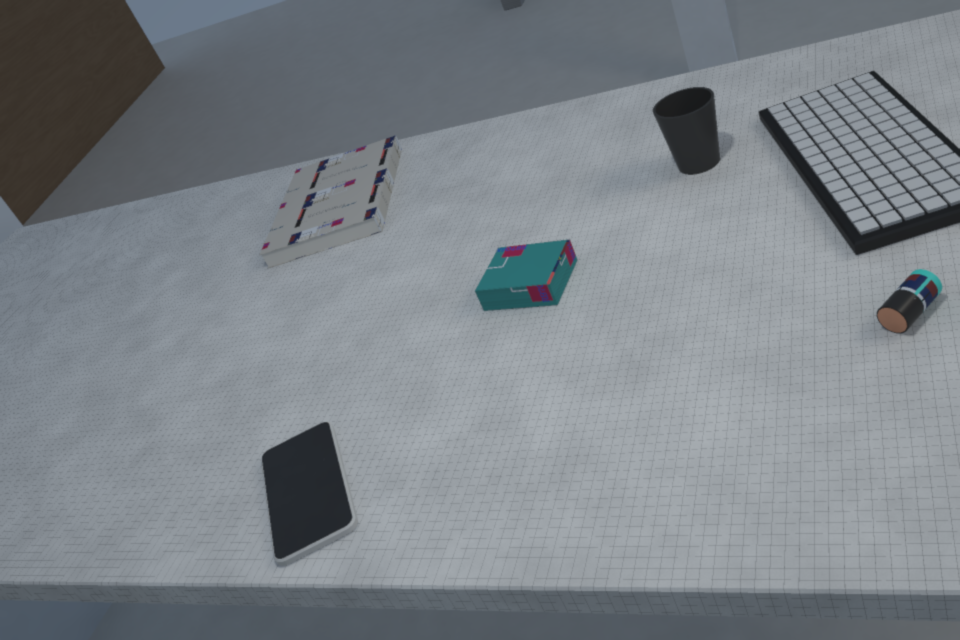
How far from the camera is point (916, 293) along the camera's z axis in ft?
2.303

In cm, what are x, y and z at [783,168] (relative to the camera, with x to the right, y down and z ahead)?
(31.4, -15.7, 95.2)

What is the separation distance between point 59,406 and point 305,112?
2999mm

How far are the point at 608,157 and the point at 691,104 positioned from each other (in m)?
0.134

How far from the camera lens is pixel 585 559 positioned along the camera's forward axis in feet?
2.130

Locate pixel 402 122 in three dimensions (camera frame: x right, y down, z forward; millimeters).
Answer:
(-288, -734, 3423)

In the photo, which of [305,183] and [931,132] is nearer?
[931,132]

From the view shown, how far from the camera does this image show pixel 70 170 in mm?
4576

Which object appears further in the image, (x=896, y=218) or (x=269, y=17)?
(x=269, y=17)

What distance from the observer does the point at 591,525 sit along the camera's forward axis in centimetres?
67.1

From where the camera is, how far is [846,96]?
0.991 meters

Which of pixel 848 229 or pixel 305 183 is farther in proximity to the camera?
pixel 305 183

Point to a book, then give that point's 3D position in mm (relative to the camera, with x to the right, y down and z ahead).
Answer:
[334,202], at (-198, -160, 1251)

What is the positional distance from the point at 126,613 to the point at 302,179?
102.1 centimetres

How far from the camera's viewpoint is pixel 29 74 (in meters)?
4.467

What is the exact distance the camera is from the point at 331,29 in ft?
16.100

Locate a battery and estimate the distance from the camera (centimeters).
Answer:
(909,301), 69.8 centimeters

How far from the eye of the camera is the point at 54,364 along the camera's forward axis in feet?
4.029

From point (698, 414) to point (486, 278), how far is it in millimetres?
299
